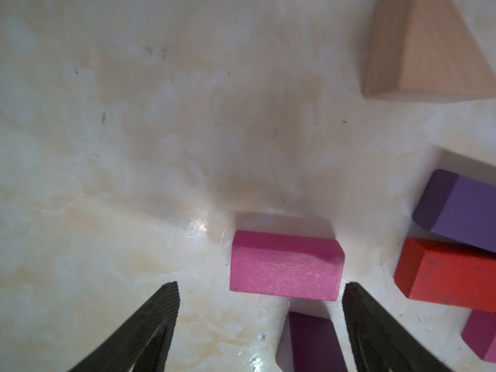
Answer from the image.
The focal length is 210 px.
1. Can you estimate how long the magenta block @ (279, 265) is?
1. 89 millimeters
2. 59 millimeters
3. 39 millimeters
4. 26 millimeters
2.
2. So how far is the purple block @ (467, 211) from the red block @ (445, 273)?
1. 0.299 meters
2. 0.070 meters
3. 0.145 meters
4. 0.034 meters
4.
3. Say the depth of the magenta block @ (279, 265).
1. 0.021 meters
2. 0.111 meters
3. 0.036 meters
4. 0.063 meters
2.
